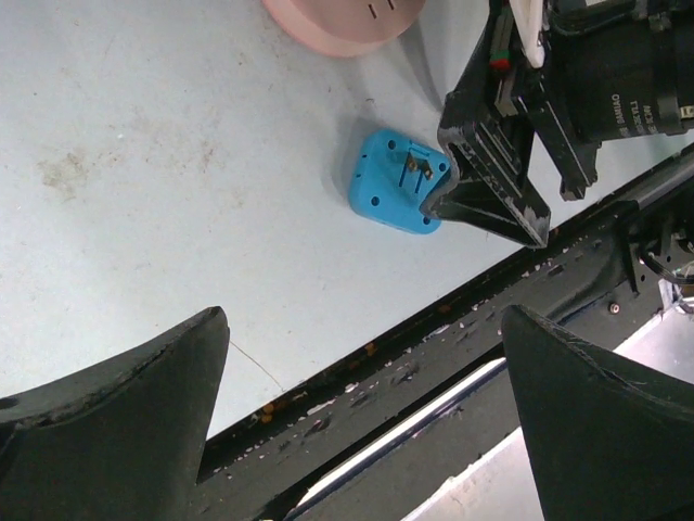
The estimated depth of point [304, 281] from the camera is 291 mm.
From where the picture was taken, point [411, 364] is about 330 mm away.
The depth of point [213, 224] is 264 mm.
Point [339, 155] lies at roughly 289 mm from the camera.
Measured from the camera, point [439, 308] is 337 mm away.
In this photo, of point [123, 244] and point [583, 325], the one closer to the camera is point [123, 244].
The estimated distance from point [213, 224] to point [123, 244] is 46 mm.
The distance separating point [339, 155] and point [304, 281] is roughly 81 mm.
